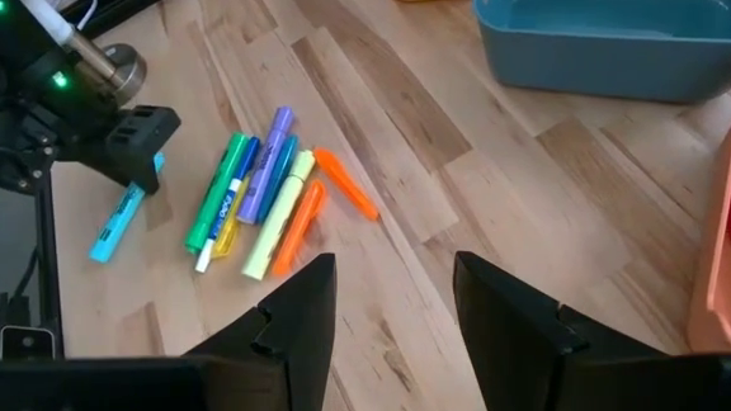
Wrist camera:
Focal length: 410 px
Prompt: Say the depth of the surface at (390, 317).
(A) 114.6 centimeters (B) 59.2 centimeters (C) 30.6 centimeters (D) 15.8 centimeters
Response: C

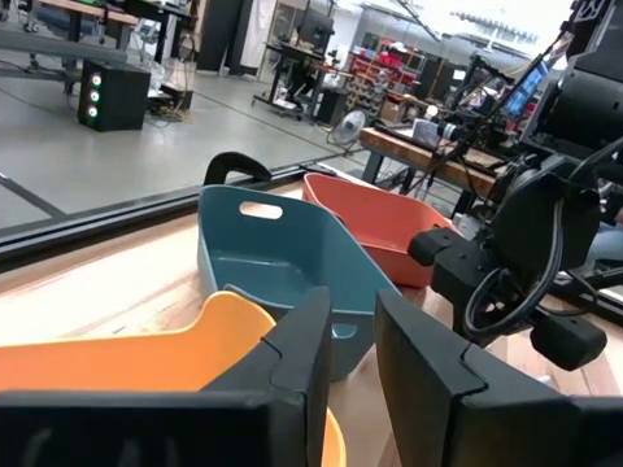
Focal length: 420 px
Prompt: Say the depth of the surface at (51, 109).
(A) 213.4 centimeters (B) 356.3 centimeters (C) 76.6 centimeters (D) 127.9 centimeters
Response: B

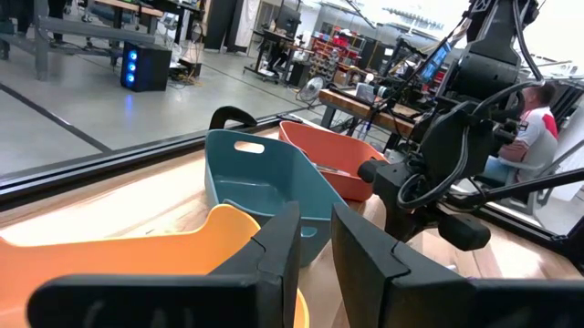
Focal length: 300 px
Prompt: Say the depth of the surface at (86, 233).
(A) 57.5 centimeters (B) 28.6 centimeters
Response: B

